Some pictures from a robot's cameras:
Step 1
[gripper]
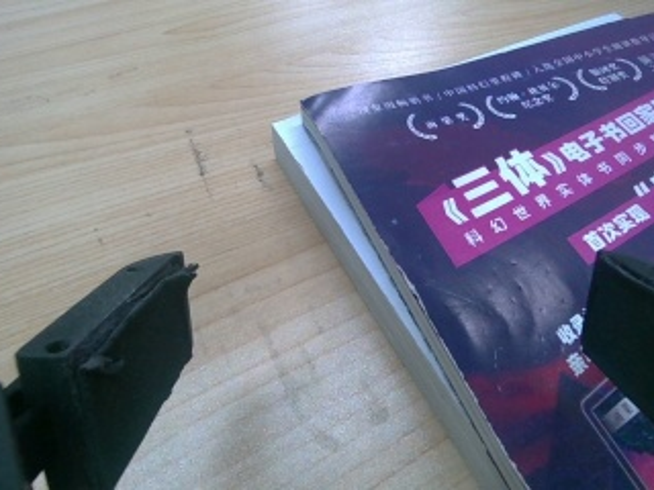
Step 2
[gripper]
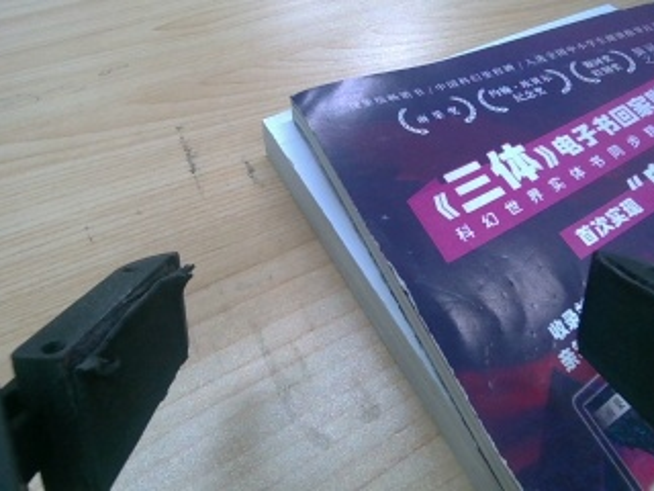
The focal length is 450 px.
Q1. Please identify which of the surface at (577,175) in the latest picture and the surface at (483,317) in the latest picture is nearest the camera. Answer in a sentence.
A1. The surface at (483,317) in the latest picture is closest.

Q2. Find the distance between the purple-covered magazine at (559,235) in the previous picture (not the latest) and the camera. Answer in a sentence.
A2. The depth is 13.0 centimetres.

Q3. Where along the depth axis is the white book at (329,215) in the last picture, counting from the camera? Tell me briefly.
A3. Roughly 14.0 centimetres.

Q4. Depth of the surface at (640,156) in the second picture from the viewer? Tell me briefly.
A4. Somewhere near 14.7 centimetres.

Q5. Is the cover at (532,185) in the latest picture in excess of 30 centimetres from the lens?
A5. No

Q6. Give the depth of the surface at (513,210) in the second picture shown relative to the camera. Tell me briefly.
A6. 13.3 centimetres from the camera.

